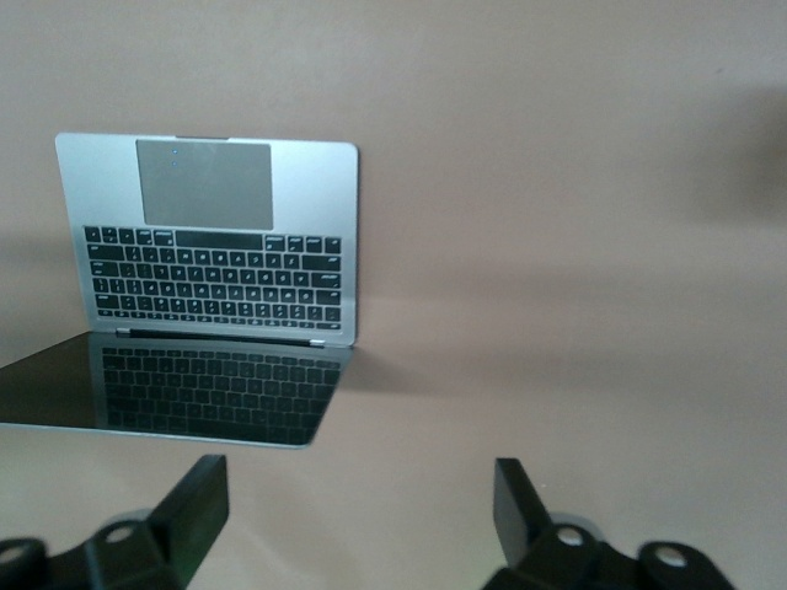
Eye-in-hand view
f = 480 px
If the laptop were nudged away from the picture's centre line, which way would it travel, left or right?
Left

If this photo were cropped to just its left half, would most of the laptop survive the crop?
Yes

